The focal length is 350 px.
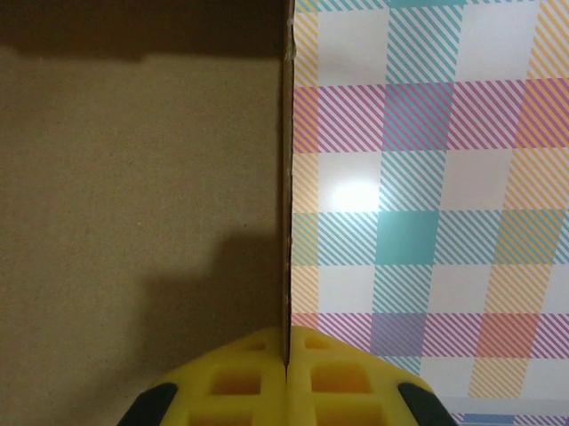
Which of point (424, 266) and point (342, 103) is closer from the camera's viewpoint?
point (342, 103)

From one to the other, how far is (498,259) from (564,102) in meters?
0.23

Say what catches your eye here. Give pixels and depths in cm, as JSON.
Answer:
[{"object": "plaid wall", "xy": [427, 177], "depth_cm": 49.1}]

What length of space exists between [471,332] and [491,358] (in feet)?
0.22

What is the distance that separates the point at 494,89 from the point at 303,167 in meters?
0.27

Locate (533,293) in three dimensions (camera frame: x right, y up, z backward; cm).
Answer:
(39.8, -12.4, -54.3)

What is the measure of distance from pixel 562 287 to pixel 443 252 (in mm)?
198

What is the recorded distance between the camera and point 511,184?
48.8 cm

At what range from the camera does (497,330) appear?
569mm

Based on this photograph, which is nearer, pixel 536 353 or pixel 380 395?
pixel 380 395

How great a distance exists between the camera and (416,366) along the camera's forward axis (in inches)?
23.69

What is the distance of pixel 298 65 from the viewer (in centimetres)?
44.9

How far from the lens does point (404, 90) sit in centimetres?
45.5

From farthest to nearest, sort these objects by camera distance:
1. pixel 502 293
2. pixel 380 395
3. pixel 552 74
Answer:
pixel 502 293, pixel 552 74, pixel 380 395

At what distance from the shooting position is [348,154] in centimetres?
48.5

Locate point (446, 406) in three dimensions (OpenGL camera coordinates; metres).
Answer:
(0.303, -0.352, -0.631)

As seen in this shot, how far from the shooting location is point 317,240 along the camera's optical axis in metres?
0.53

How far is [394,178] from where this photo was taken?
0.49 m
